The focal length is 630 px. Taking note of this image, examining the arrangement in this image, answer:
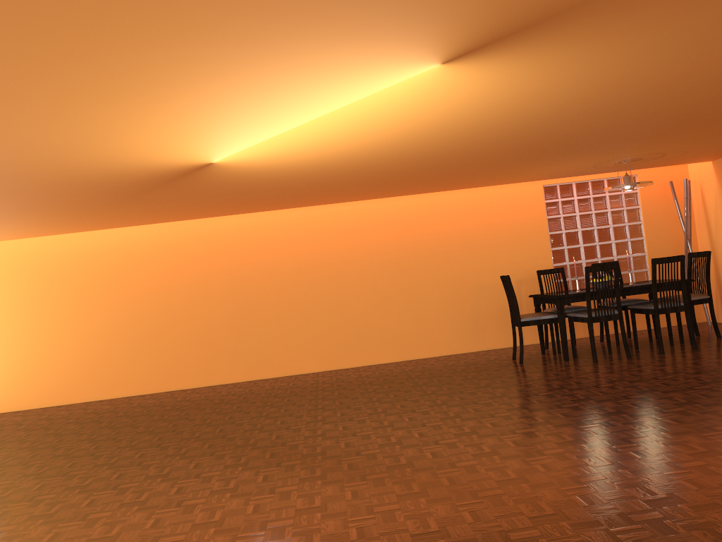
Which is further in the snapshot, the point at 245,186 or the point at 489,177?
the point at 489,177

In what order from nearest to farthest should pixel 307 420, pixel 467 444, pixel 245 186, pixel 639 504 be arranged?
1. pixel 639 504
2. pixel 467 444
3. pixel 307 420
4. pixel 245 186

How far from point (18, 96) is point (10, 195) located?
1.98 m

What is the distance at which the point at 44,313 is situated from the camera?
21.4ft

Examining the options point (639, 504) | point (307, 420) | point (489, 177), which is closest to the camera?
point (639, 504)

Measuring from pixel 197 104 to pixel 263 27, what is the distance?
2.57 ft

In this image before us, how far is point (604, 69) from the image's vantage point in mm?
2811

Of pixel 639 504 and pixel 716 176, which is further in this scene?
pixel 716 176

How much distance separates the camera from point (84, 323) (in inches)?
257

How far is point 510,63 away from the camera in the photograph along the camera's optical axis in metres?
2.56

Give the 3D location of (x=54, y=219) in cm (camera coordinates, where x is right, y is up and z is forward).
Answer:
(-254, 42, 518)

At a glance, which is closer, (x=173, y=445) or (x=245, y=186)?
(x=173, y=445)

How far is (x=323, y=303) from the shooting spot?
6.69m

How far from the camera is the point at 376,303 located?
6.73m

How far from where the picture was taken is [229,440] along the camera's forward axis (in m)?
3.98

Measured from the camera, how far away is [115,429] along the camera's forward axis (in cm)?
481

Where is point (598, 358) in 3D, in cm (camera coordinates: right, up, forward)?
(204, -75, 536)

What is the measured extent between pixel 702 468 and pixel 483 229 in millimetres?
4516

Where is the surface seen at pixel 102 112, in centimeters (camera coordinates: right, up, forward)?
(-106, 65, 257)

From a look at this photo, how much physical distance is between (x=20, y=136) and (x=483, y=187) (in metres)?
4.98

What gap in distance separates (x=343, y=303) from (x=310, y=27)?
4864 millimetres

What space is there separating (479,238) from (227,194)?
9.85 ft

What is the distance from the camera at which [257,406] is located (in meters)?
5.07
